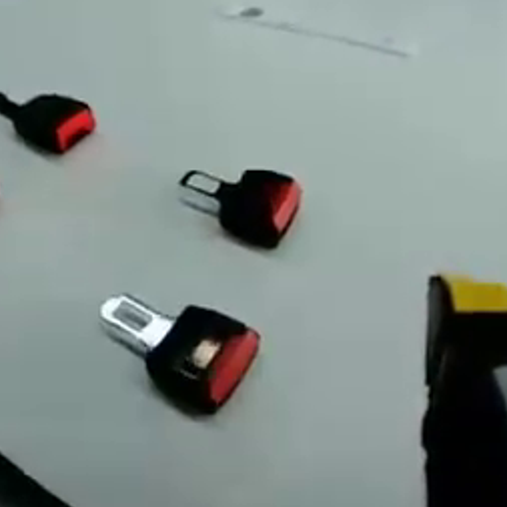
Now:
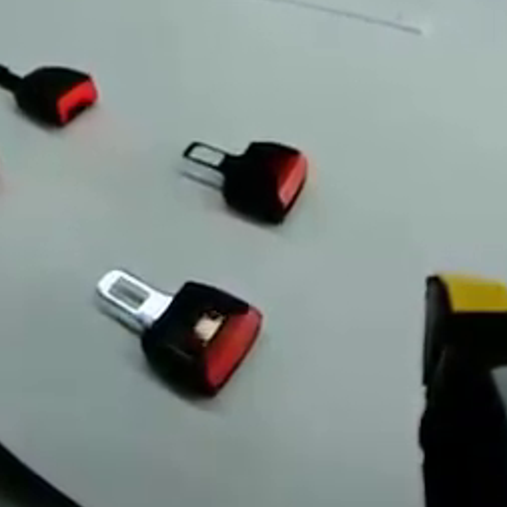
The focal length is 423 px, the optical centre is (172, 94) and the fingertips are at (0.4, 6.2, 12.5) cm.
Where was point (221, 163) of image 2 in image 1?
[217, 190]
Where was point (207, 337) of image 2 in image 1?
[208, 358]
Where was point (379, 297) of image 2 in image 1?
[372, 315]
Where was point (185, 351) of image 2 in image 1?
[188, 372]
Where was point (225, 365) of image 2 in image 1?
[225, 385]
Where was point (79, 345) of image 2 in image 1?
[83, 368]
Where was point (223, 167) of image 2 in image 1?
[219, 194]
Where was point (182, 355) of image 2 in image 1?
[186, 375]
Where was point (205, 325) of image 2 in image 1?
[206, 347]
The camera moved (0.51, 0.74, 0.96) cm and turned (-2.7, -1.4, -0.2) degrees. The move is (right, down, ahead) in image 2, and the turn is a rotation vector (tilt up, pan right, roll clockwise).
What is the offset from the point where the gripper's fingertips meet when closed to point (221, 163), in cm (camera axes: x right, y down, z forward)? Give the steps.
Match in image 1: (217, 190)
Lens distortion: small
Corrected for the turn = (217, 190) rotated by (2.7, 1.4, 0.2) degrees = (227, 170)
Shift in y = 170 − 163 = 7 px, too small to triangulate
Depth by eye ≈ 29.6 cm
Right of the camera = (x − centre x) × depth / focal length = (221 − 172) × 29.6 / 423 = 3.4 cm
Down from the camera = (y − centre y) × depth / focal length = (163 − 94) × 29.6 / 423 = 4.8 cm
From the fingertips = (right, down, depth) − fingertips = (3.4, 4.8, 29.6) − (0.4, 6.2, 12.5) = (3.0, -1.4, 17.1) cm
Is that point where the fingertips would close? no
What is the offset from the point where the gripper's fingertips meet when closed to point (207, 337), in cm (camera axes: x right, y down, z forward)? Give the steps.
Match in image 1: (208, 358)
Lens distortion: too large to triangulate
Depth by eye ≈ 17.3 cm
Right of the camera ≈ 1.6 cm
Down from the camera ≈ 11.3 cm
From the fingertips = (right, down, depth) − fingertips = (1.6, 11.3, 17.3) − (0.4, 6.2, 12.5) = (1.2, 5.1, 4.8) cm
Is that point where the fingertips would close? no
